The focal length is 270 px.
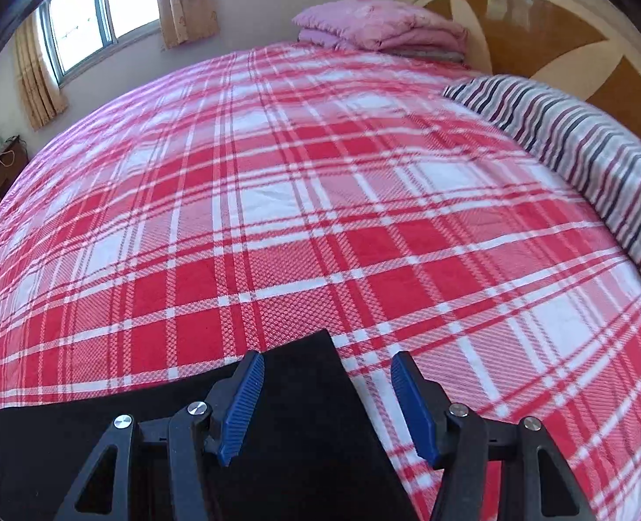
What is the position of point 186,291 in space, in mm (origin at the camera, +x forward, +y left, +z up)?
(166, 91, -19)

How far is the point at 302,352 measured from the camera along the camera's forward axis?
0.135 m

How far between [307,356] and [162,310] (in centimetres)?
10.5

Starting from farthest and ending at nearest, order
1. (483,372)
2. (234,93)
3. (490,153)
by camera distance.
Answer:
(234,93) > (490,153) > (483,372)

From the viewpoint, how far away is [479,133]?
28.4 cm

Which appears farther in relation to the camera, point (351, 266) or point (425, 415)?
point (351, 266)

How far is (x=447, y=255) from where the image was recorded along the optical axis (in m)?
0.173

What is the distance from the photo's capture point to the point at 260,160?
0.250 m

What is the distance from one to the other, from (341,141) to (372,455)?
27.1 centimetres

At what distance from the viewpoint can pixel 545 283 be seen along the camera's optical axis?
14.8 cm

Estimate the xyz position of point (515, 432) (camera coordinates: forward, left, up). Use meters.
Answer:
(0.058, -0.065, -0.055)

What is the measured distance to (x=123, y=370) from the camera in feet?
0.431

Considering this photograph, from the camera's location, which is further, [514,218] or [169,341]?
[514,218]

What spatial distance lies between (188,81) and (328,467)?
85.2 cm

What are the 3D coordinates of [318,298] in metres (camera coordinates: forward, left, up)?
(0.158, 0.001, -0.023)

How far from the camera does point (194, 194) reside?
0.227 m

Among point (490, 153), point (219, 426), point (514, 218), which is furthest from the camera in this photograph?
point (490, 153)

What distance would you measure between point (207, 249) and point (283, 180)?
0.293ft

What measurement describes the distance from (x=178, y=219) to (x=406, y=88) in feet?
1.318

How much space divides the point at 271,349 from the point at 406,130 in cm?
27.3

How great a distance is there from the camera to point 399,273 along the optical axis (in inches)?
6.56

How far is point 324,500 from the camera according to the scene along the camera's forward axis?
0.282 feet

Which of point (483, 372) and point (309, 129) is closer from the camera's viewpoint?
point (483, 372)
